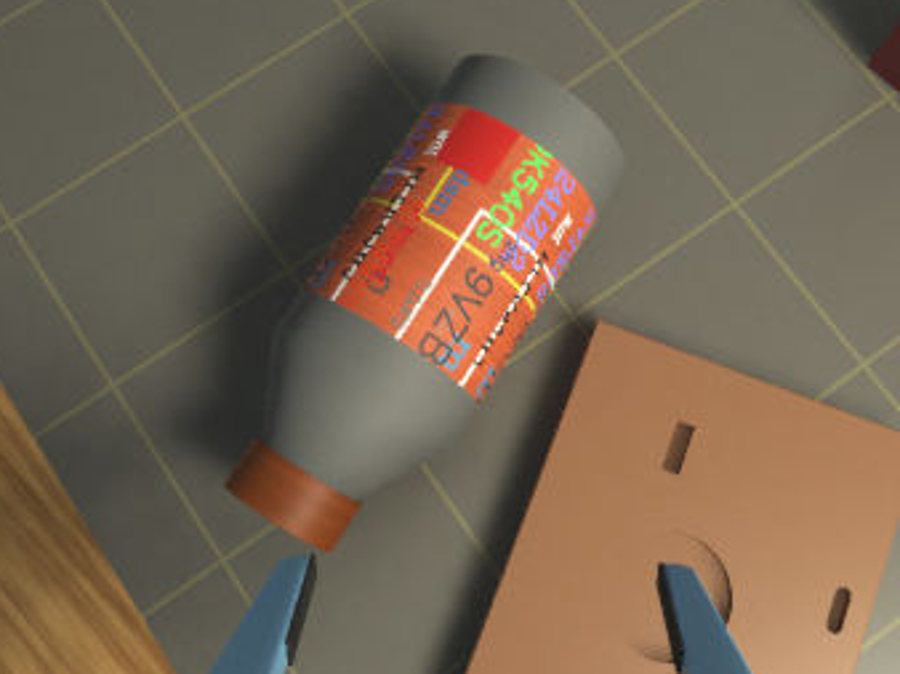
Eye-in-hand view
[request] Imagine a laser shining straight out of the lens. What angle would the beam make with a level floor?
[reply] 77°
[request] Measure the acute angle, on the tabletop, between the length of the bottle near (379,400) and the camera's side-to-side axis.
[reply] 57°
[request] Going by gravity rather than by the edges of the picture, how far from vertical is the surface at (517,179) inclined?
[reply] 71°
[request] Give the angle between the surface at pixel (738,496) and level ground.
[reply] 0°
